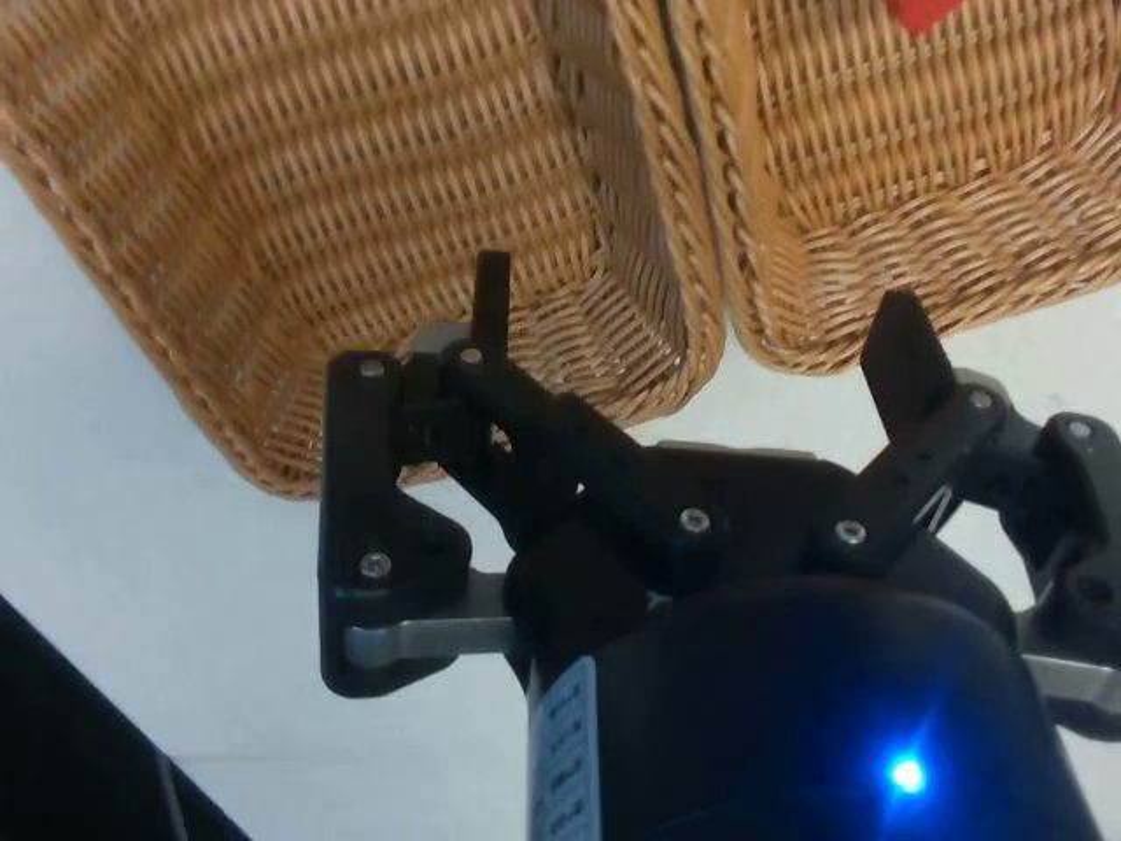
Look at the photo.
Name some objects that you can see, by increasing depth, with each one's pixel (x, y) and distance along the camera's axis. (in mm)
brown wicker basket: [261, 191]; 393 mm
brown wicker basket: [972, 163]; 409 mm

